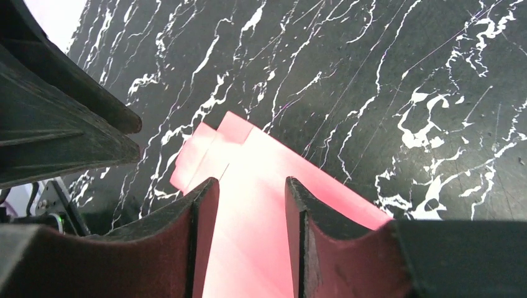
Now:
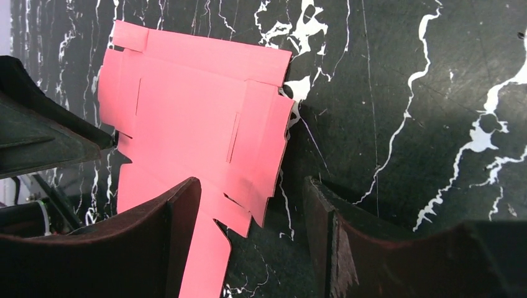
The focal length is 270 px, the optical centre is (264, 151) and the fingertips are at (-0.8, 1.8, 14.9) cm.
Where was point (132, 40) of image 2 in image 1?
[232, 128]
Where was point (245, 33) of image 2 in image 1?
[362, 186]
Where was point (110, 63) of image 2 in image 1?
[199, 136]
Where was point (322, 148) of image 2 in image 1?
out of view
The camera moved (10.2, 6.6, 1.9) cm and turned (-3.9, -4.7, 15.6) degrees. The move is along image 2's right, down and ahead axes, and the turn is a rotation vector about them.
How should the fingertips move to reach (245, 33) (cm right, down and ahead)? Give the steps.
Same point in image 1: (362, 186)
Lens distortion: small
With the camera's turn undone = (362, 186) rotated by (3.9, 4.7, -15.6) degrees = (391, 137)
Disparity in x = 391 - 245 = 146 px
Pixels from centre = 391 - 264 = 127 px
Depth = (focal length * move right - pixels from centre * move ahead) / disparity = (270 * 10.2 - 127 * 1.9) / 146 = (2754 - 241.3) / 146 = 2512.7 / 146 = 17.2 cm
Right of the camera = (x - centre x) * depth / focal length = (245 - 264) * 17.2 / 270 = -1.2 cm
Down from the camera = (y - centre y) * depth / focal length = (33 - 151) * 17.2 / 270 = -7.5 cm
Offset = (right, down, depth) - fingertips = (-1.2, -7.5, 17.2) - (-0.8, 1.8, 14.9) = (-0.4, -9.3, 2.3) cm
Between the fingers? no
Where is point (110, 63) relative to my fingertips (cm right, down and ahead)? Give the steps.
Same point in image 1: (199, 136)
Lens distortion: small
With the camera's turn undone = (199, 136) rotated by (3.9, 4.7, -15.6) degrees = (217, 133)
Disparity in x = 217 - 110 = 107 px
Pixels from centre = 217 - 264 = -47 px
Depth = (focal length * move right - pixels from centre * move ahead) / disparity = (270 * 10.2 - (-47) * 1.9) / 107 = (2754 - (-89.3)) / 107 = 2843.3 / 107 = 26.6 cm
Right of the camera: about -15.4 cm
Down from the camera: about -8.8 cm
Offset = (right, down, depth) - fingertips = (-15.4, -8.8, 26.6) - (-0.8, 1.8, 14.9) = (-14.6, -10.6, 11.7) cm
Between the fingers? no
